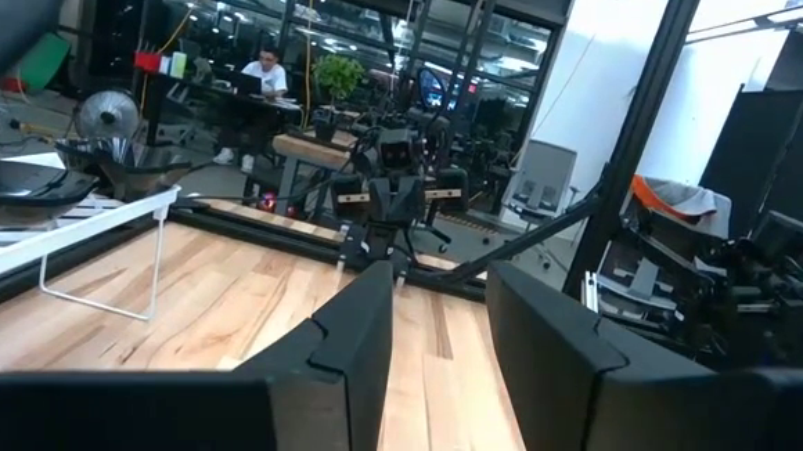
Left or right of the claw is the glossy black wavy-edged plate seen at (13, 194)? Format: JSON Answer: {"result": "left"}
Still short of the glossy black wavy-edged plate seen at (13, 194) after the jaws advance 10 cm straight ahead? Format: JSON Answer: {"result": true}
